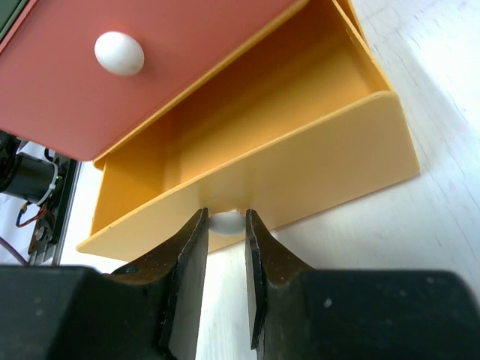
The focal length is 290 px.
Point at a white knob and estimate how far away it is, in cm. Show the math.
Location: (118, 52)
Edge pixels: (110, 71), (128, 35)
Span in the image = sqrt((128 - 110)^2 + (71 - 35)^2) = 40 px
Physical span: about 1.9 cm
Depth = focal length * physical span / span in the image = 290 * 1.9 / 40 = 13.8 cm
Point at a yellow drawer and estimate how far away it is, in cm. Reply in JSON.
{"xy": [295, 131], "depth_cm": 10.9}
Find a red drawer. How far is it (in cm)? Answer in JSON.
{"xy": [62, 103], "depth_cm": 15.9}
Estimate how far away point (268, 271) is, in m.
0.075
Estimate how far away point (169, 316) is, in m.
0.068
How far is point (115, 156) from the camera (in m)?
0.220
